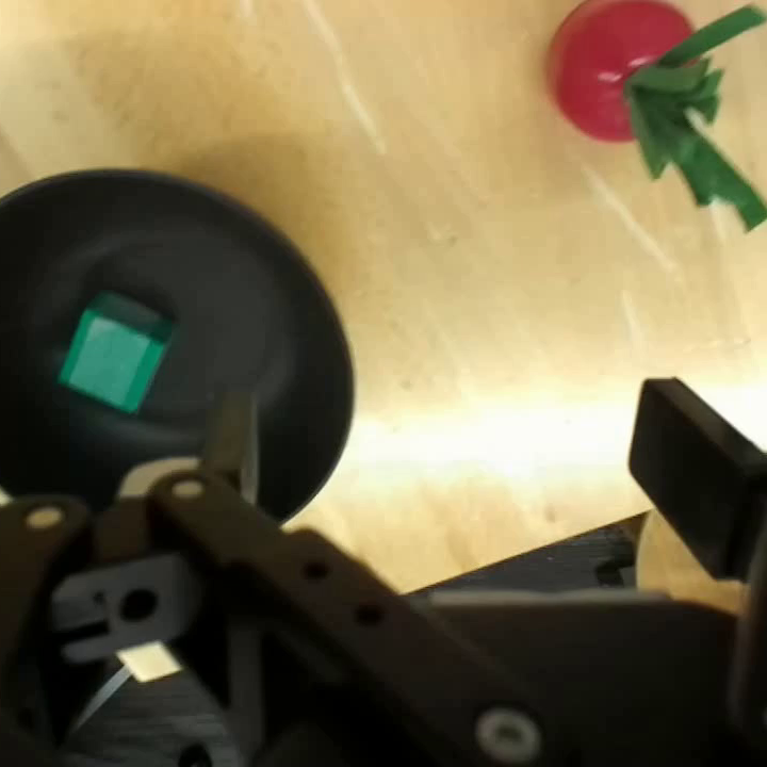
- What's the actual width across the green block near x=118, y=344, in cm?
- About 3.9 cm
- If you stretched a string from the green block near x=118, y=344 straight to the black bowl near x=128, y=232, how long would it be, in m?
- About 0.049 m
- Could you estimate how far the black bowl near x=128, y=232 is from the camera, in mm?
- About 344 mm
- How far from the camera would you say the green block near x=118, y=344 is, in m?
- About 0.346 m
